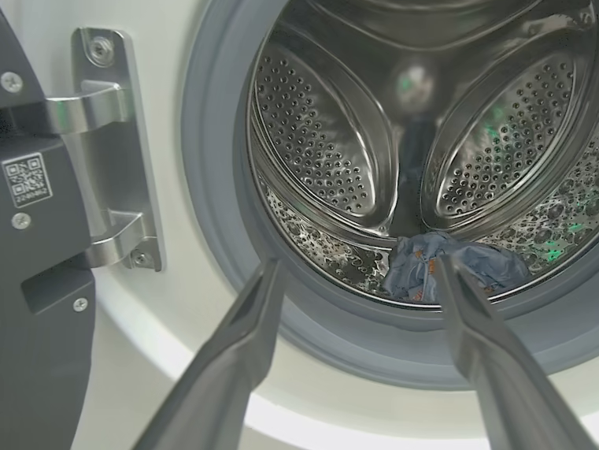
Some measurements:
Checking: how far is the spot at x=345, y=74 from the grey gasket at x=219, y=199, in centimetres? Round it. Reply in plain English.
The distance from the spot at x=345, y=74 to the grey gasket at x=219, y=199 is 30 cm.
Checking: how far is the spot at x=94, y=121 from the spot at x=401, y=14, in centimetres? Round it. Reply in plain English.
The distance from the spot at x=94, y=121 to the spot at x=401, y=14 is 34 cm.
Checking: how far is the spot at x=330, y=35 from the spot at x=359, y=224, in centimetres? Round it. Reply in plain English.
The distance from the spot at x=330, y=35 to the spot at x=359, y=224 is 25 cm.
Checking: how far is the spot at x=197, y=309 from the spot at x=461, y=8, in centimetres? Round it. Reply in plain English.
The distance from the spot at x=197, y=309 to the spot at x=461, y=8 is 38 cm.
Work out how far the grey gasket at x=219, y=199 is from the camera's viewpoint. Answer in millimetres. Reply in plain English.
The camera sees the grey gasket at x=219, y=199 at a depth of 199 mm.
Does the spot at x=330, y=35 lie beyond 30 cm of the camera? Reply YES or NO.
YES
